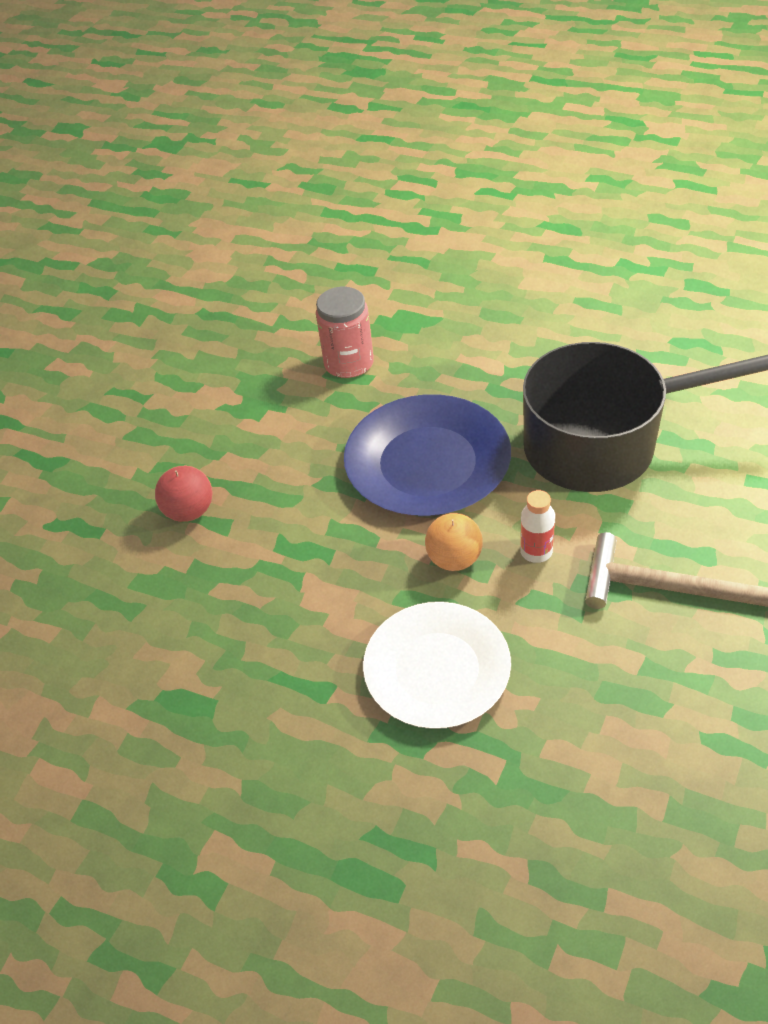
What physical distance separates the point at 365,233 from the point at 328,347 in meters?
0.410

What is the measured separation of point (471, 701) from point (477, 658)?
0.067 meters

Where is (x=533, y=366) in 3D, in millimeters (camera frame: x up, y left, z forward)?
(213, -219, 1512)

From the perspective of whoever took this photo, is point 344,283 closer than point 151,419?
No

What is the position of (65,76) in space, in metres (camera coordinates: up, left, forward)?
(1.049, 0.767, 2.490)

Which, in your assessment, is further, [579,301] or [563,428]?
[579,301]

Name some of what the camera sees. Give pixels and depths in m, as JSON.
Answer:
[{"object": "jar", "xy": [344, 332], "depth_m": 1.621}, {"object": "hammer", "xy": [659, 579], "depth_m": 1.358}]

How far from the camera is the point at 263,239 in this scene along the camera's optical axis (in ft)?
6.488

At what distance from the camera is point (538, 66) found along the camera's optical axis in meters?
2.330

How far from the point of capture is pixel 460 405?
160.8cm

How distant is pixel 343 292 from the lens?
1.639m

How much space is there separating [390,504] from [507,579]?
0.674 ft

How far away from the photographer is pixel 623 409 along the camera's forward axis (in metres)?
1.595

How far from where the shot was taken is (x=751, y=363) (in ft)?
4.747

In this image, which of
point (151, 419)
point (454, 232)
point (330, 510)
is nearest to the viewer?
point (330, 510)

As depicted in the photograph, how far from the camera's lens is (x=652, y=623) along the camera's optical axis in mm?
1342

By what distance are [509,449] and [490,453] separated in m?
0.031

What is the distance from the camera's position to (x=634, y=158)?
2054 mm
